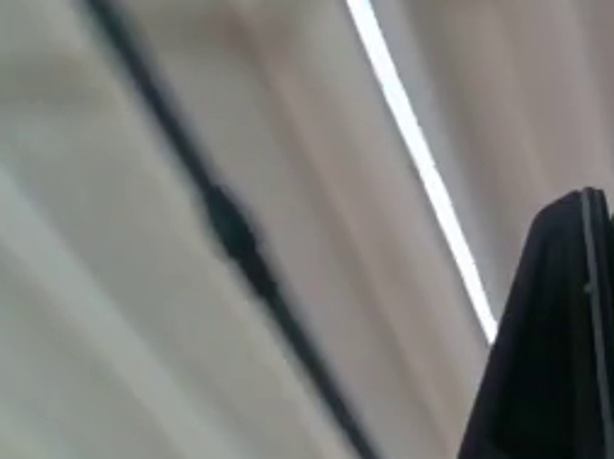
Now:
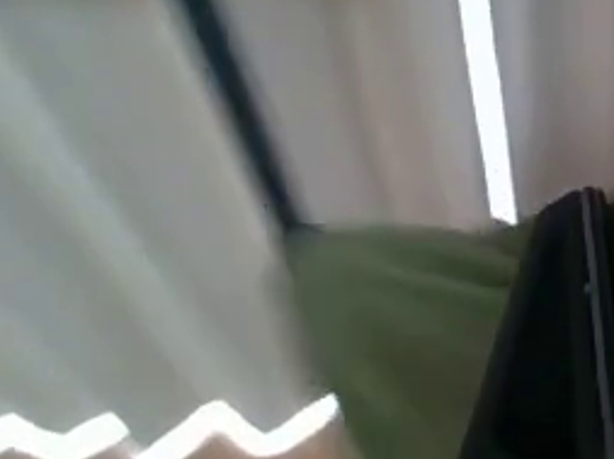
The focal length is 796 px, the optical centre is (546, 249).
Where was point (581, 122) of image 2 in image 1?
[506, 147]
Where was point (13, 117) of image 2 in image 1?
[22, 235]
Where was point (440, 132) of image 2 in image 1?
[382, 175]
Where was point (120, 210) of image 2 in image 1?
[124, 309]
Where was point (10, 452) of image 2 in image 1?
out of view
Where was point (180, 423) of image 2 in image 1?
out of view
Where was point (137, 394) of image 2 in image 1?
out of view
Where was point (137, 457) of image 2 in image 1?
out of view
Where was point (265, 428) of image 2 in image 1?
out of view
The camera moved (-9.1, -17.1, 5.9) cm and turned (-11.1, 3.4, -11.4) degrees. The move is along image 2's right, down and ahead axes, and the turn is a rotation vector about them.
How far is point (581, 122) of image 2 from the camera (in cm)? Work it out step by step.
Match in image 1: (506, 147)
Lens distortion: small
Without the rotation = (506, 147) rotated by (11.1, -3.4, 11.4) degrees = (494, -27)
Shift in y = -27 - 122 = -149 px
Pixels from centre = -27 - 249 = -276 px
Depth = (focal length * move down - pixels from centre * move ahead) / shift = (796 * (-17.1) - (-276) * 5.9) / (-149) = (-13611.6 - (-1628.4)) / (-149) = -11983.2 / (-149) = 80.4 cm
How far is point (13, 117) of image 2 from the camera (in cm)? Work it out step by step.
Match in image 1: (22, 235)
Lens distortion: small
Without the rotation = (22, 235) rotated by (11.1, -3.4, 11.4) degrees = (-39, -43)
Shift in y = -43 - 117 = -160 px
Pixels from centre = -43 - 249 = -292 px
Depth = (focal length * move down - pixels from centre * move ahead) / shift = (796 * (-17.1) - (-292) * 5.9) / (-160) = (-13611.6 - (-1722.8)) / (-160) = -11888.8 / (-160) = 74.3 cm
